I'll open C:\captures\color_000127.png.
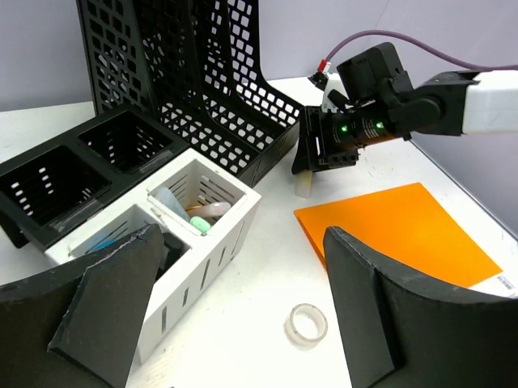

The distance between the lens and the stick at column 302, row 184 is 549 millimeters.
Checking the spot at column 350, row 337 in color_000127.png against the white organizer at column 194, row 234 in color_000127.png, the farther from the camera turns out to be the white organizer at column 194, row 234 in color_000127.png.
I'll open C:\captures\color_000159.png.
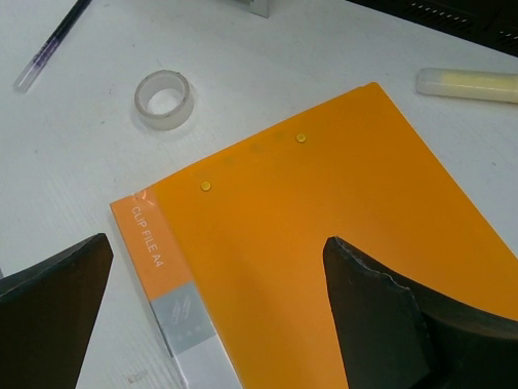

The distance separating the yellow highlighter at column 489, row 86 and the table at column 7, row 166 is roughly 418 millimeters.
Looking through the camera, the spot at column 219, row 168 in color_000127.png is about 369 millimeters away.
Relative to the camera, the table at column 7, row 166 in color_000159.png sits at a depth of 347 millimeters.
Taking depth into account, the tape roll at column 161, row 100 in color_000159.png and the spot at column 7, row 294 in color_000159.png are 303 millimeters apart.
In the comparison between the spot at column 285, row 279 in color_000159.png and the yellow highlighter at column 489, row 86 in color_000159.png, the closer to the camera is the spot at column 285, row 279 in color_000159.png.
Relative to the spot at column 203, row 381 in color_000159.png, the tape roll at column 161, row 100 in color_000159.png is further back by 104 millimeters.
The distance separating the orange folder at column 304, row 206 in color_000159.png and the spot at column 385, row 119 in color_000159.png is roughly 105 millimeters.
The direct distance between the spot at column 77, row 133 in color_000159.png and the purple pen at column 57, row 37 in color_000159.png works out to 117 millimeters.
